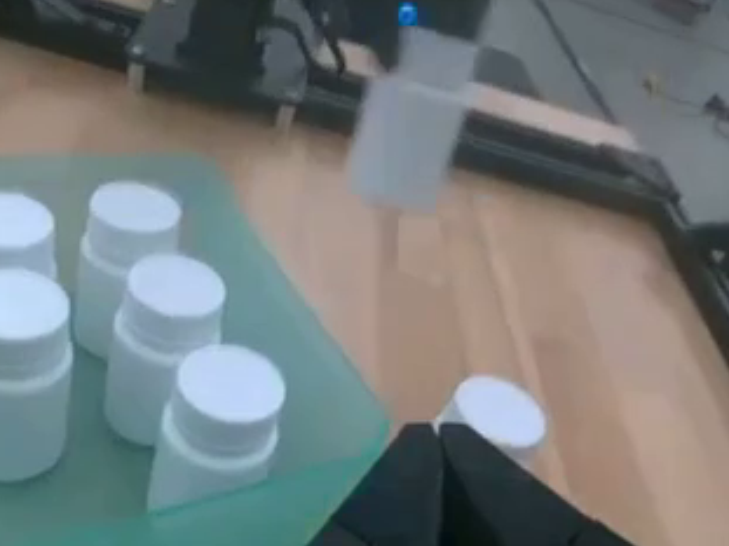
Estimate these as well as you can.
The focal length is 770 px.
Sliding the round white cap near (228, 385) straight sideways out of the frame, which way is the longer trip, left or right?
Right
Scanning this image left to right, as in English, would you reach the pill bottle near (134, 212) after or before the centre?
Before
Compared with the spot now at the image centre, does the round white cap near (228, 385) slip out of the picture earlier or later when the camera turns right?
Earlier
